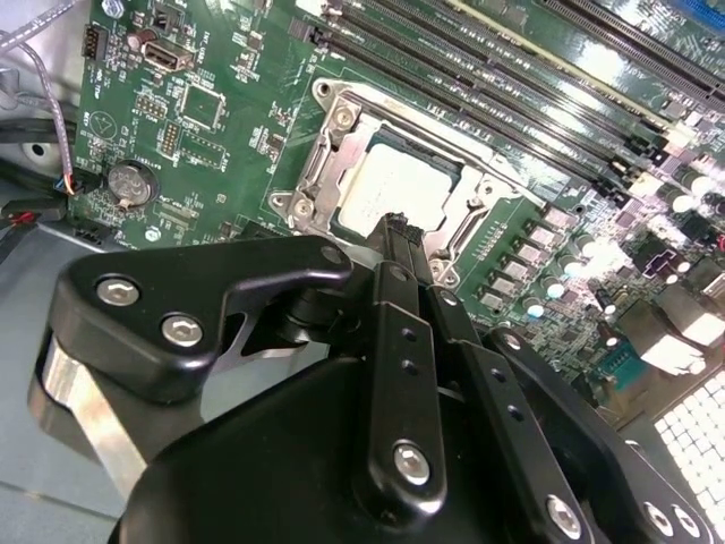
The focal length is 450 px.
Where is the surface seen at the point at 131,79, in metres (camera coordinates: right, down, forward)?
(-0.098, -0.080, 0.190)

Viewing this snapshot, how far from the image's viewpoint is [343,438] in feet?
0.238

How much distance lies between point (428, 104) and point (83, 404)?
16.0 cm

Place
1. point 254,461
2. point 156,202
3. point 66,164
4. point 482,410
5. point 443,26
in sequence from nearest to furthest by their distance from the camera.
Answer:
point 254,461 → point 482,410 → point 443,26 → point 66,164 → point 156,202

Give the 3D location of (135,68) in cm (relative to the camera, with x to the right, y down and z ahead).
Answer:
(-9.5, -8.4, 18.7)

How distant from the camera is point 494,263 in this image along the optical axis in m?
0.222

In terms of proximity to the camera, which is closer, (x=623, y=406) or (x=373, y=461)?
(x=373, y=461)

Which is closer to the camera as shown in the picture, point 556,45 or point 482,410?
point 482,410

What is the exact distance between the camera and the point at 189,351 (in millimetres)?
71

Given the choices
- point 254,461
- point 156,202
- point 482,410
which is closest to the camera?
point 254,461

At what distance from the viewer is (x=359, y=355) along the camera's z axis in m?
0.098

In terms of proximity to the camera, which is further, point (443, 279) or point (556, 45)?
point (443, 279)

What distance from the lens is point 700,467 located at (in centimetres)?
19.2

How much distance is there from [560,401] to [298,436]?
0.221 ft

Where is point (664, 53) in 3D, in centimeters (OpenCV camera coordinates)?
(10.9, -7.7, 16.0)

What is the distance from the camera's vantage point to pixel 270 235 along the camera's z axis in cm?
22.4

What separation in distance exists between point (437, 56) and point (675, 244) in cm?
14.3

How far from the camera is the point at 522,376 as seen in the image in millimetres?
112

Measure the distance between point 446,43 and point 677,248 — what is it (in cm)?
14.5

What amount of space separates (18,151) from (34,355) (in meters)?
0.120

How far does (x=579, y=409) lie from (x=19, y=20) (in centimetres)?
26.0

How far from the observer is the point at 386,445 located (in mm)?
65

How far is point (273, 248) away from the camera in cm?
10.7
